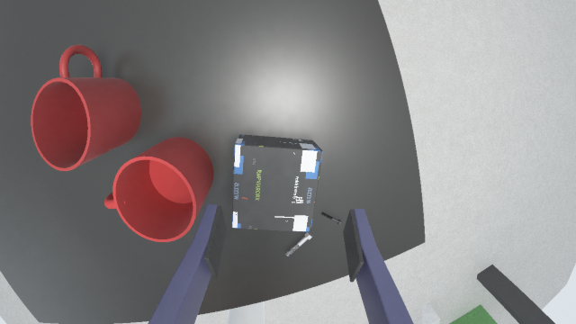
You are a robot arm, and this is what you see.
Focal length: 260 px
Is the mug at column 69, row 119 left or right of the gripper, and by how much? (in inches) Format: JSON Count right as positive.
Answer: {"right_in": -10.0}
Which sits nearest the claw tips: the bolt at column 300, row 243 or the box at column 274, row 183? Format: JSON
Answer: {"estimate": "box"}
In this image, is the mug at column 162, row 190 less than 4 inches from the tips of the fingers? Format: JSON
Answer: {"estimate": false}
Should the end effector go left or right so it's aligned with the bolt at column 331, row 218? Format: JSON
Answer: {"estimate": "right"}
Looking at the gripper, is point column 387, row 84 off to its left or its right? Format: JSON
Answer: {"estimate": "right"}
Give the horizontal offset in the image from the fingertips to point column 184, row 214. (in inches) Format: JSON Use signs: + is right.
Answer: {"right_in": -4.6}
